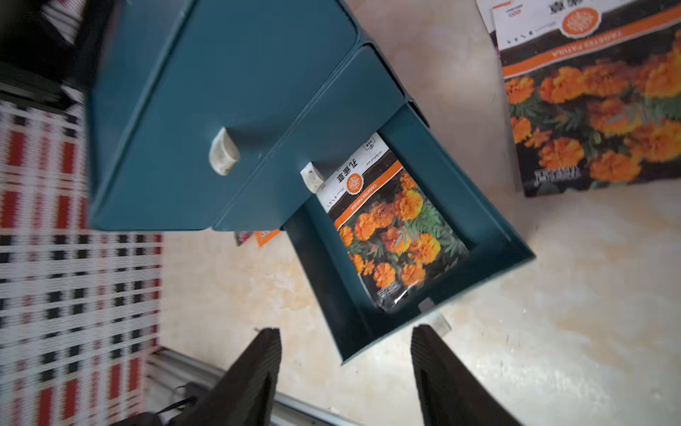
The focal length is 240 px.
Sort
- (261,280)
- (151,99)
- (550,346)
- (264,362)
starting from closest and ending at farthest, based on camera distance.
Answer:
(264,362)
(151,99)
(550,346)
(261,280)

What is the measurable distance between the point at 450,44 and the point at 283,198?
0.240 m

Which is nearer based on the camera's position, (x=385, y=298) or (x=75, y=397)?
(x=385, y=298)

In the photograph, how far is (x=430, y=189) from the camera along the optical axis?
254 mm

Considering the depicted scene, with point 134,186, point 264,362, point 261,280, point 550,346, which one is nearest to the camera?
point 264,362

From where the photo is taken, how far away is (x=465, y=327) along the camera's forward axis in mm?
231

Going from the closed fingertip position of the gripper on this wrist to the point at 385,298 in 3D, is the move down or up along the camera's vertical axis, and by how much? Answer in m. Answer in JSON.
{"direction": "down", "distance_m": 0.041}

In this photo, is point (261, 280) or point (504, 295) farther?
point (261, 280)

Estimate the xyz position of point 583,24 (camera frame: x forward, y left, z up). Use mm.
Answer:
(198, -202, 144)

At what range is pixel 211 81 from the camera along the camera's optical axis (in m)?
0.123

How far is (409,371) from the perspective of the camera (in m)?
0.256

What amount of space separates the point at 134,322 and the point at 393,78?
0.796 meters

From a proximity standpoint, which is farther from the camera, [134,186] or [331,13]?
[134,186]

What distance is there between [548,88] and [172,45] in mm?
274

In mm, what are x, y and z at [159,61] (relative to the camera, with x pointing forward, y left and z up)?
(108, 83, 63)

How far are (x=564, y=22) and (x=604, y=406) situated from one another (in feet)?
0.947

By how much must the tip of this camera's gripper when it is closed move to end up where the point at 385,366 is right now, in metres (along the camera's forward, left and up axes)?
(0.176, -0.048, -0.116)

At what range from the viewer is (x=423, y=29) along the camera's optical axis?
0.280 meters

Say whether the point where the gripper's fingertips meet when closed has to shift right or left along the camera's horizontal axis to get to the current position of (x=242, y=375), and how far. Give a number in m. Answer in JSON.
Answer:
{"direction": "left", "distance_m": 0.029}

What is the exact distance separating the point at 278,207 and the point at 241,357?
0.589 ft

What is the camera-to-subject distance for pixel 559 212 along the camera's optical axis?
20.1 centimetres

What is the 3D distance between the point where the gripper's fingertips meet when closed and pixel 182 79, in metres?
0.137

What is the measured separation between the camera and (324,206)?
0.312m

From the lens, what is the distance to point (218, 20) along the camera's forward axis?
0.106 metres

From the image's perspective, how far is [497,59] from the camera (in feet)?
0.773

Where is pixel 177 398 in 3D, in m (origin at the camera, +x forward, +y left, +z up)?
(0.506, 0.349, -0.374)

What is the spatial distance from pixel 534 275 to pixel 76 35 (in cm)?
41.3
